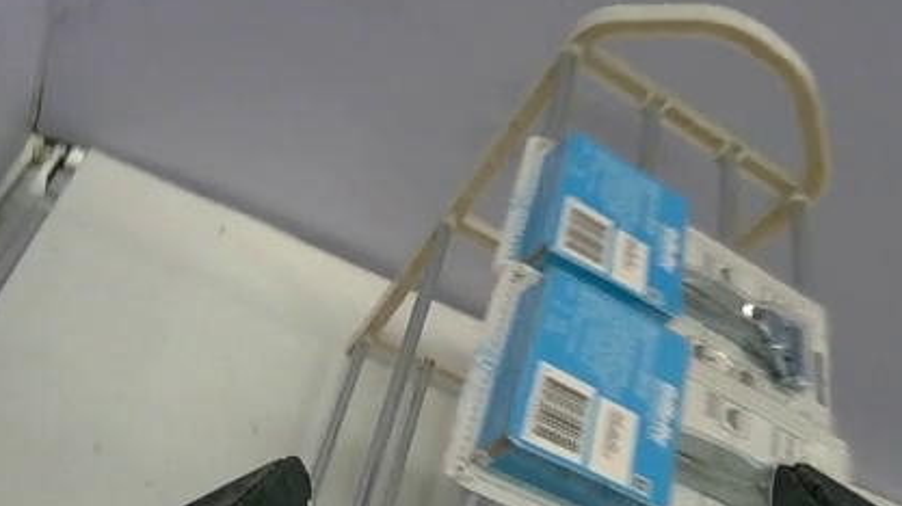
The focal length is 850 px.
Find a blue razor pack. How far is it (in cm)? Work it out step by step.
Location: (585, 411)
Opposite edges: (499, 368), (679, 424)
Span in pixels = sqrt((679 - 499)^2 + (424 - 368)^2) = 189 px
Actual span: about 7.4 cm
Distance = focal length * actual span / span in pixels = 850 * 7.4 / 189 = 33.3 cm
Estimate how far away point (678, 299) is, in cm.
38.0
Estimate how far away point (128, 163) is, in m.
0.695
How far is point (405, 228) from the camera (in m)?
0.734
